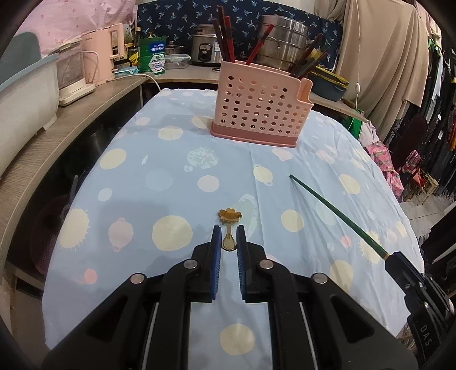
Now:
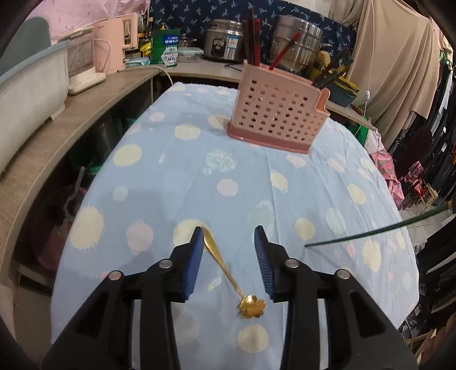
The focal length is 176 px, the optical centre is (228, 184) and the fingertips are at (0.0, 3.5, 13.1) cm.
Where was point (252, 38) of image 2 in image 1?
[224, 34]
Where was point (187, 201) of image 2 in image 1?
[167, 198]
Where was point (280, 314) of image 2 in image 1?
[265, 313]
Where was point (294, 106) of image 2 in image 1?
[274, 99]
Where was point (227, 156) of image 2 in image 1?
[209, 153]
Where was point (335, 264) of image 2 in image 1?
[329, 256]
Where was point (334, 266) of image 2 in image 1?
[328, 259]
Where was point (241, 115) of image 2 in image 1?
[221, 112]
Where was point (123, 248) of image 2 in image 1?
[106, 245]
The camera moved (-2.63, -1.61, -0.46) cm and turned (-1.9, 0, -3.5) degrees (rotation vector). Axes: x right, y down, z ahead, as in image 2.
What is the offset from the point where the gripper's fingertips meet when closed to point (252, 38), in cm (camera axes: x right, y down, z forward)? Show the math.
In image 1: (224, 34)
Lens distortion: too large to triangulate
Estimated depth ≈ 18.4 cm
Right of the camera ≈ 3.4 cm
Down from the camera ≈ -21.0 cm
From the fingertips = (right, down, depth) - fingertips = (3.4, -21.0, 18.4) - (0.0, 3.5, 13.1) = (3.4, -24.5, 5.3) cm
Would closing now pinch that exact spot? no
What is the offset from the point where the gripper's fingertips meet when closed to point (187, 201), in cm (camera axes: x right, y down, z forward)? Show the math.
In image 1: (167, 198)
Lens distortion: too large to triangulate
Estimated depth ≈ 22.3 cm
Right of the camera ≈ -5.4 cm
Down from the camera ≈ 2.1 cm
From the fingertips = (right, down, depth) - fingertips = (-5.4, 2.1, 22.3) - (0.0, 3.5, 13.1) = (-5.4, -1.4, 9.2) cm
Would closing now pinch that exact spot? no
